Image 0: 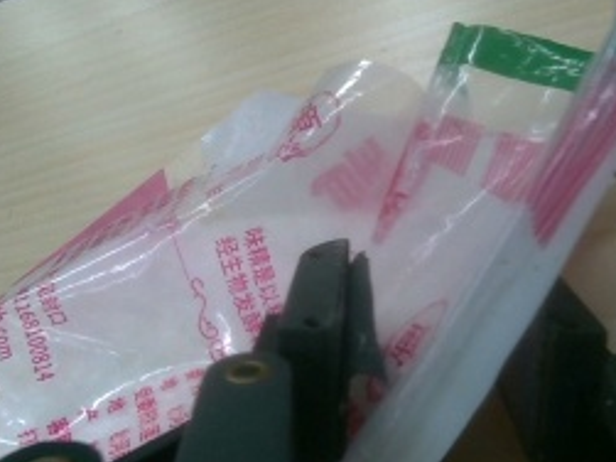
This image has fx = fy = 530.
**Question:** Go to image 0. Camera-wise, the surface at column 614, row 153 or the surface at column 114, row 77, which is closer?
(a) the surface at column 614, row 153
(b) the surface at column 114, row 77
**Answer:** (a)

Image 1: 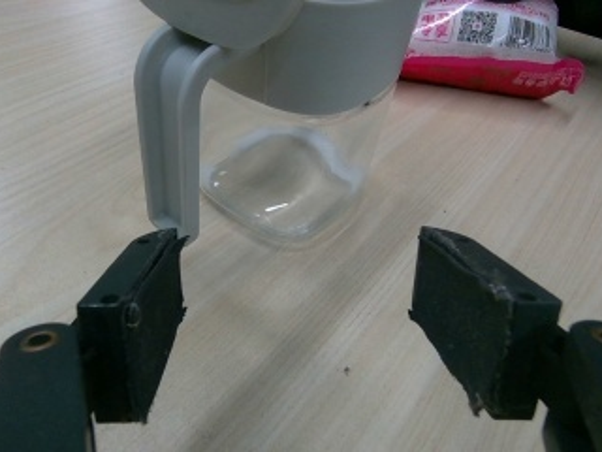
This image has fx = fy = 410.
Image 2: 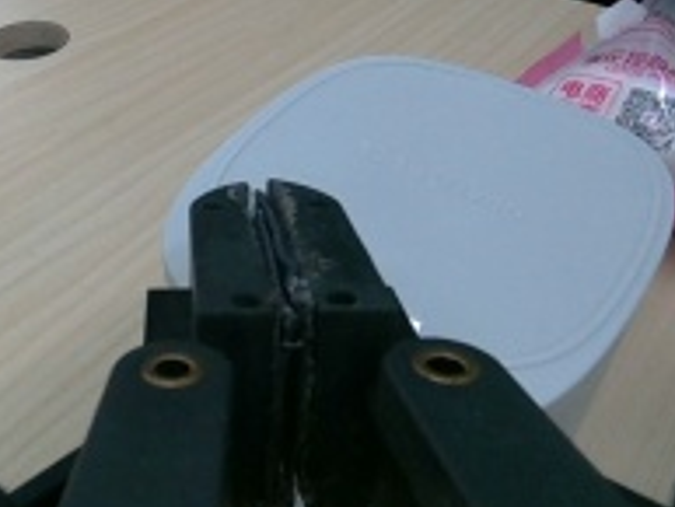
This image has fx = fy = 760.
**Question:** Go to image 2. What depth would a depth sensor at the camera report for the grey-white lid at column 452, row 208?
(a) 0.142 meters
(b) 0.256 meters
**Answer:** (a)

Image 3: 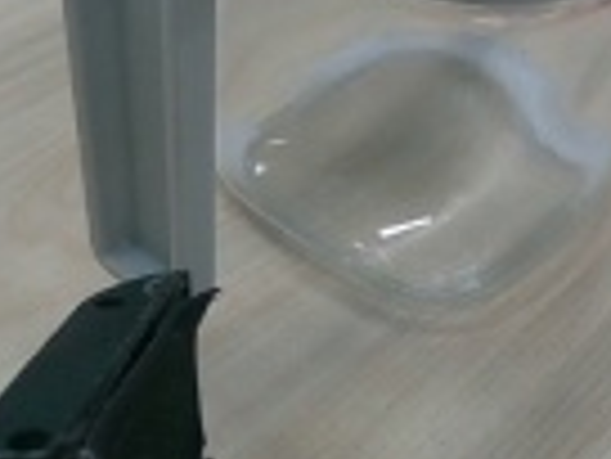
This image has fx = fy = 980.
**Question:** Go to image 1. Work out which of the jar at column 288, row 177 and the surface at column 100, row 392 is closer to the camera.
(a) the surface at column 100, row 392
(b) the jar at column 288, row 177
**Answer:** (a)

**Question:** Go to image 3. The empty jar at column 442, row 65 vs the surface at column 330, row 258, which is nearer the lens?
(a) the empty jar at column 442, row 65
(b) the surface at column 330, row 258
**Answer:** (b)

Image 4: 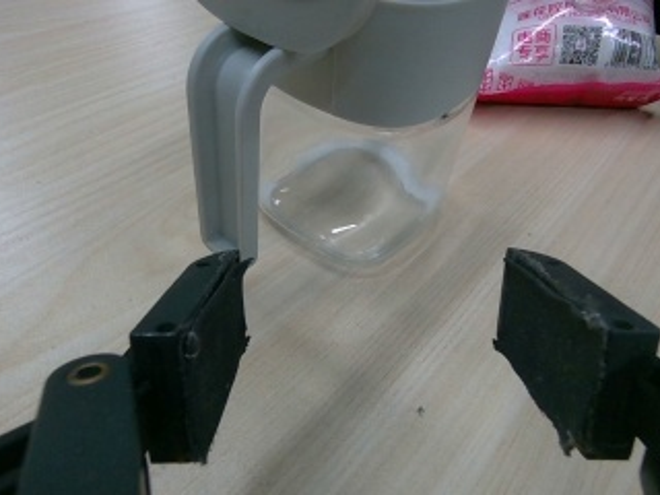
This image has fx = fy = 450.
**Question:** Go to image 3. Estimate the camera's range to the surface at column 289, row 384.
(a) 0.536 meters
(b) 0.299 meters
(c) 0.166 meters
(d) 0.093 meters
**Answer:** (c)

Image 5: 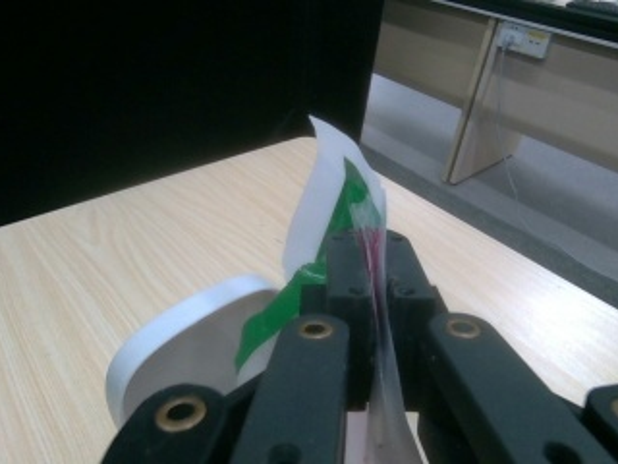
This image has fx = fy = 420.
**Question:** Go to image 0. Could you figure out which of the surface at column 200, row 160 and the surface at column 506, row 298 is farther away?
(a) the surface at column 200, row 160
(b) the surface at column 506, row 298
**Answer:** (a)

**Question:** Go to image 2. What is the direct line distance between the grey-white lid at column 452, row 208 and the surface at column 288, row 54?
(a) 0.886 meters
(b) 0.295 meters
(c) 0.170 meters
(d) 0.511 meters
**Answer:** (b)

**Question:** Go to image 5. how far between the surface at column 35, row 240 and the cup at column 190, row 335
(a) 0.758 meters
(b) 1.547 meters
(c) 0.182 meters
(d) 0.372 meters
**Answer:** (d)

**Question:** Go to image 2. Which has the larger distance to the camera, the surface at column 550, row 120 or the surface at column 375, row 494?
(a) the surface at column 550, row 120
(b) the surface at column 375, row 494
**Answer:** (a)

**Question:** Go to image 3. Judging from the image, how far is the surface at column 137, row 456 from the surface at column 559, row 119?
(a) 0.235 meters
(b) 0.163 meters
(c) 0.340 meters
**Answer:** (b)

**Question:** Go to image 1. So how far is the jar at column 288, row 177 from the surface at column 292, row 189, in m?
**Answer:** 0.009 meters

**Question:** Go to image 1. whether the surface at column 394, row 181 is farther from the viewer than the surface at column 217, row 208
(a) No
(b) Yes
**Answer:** (b)

